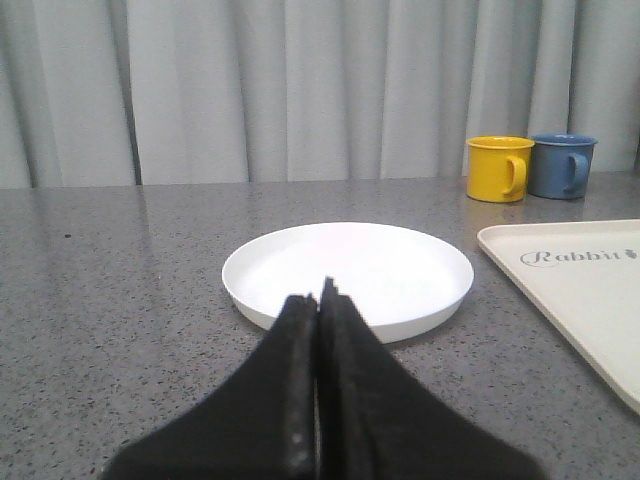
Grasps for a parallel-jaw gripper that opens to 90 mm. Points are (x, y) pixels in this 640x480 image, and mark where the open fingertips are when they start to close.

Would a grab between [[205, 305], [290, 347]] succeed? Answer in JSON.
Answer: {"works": false, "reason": "blocked"}

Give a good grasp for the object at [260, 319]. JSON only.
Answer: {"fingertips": [[221, 338], [277, 312]]}

